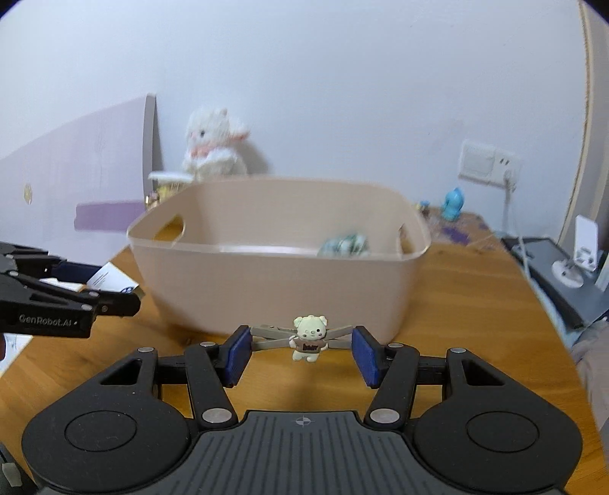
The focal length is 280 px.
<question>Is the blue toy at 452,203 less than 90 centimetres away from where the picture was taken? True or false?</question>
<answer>true</answer>
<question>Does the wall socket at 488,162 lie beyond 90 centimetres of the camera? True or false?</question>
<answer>false</answer>
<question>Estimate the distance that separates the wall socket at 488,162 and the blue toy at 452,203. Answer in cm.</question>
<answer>16.0 centimetres</answer>
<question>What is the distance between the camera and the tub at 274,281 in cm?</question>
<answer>21.8 centimetres</answer>
